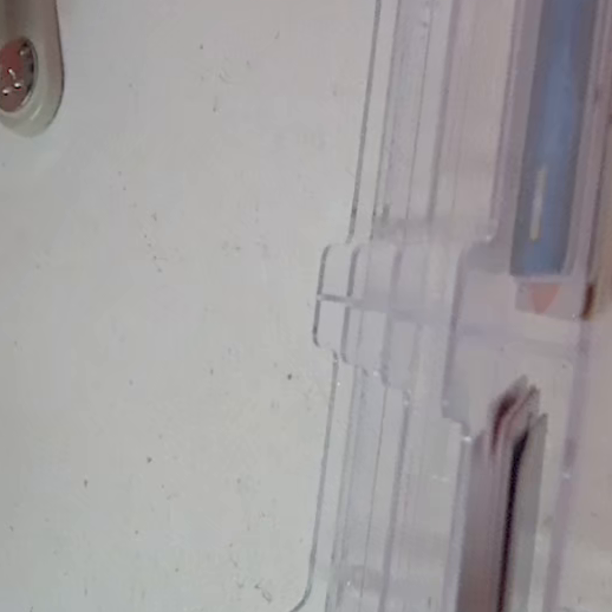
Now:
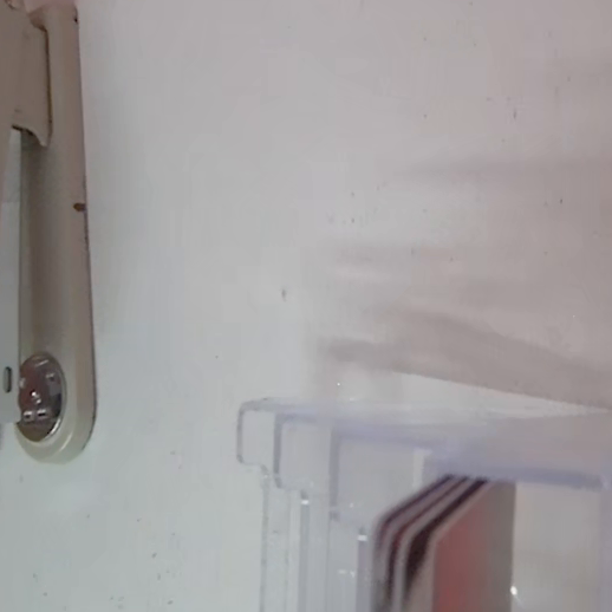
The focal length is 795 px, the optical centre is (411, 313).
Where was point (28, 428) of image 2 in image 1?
[6, 100]
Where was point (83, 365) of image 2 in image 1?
[51, 43]
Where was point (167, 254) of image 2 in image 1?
out of view
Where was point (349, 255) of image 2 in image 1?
out of view
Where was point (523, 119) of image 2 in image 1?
out of view
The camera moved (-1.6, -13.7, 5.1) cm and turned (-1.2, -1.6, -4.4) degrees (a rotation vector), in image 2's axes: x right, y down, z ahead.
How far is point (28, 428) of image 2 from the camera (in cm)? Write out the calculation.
Same point in image 1: (6, 100)
Lens distortion: small, but non-square pixels can throw off triangulation
Estimated depth ≈ 27.8 cm
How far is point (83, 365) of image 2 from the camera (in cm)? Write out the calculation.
Same point in image 1: (51, 43)
Lens distortion: small, but non-square pixels can throw off triangulation
Estimated depth ≈ 27.3 cm
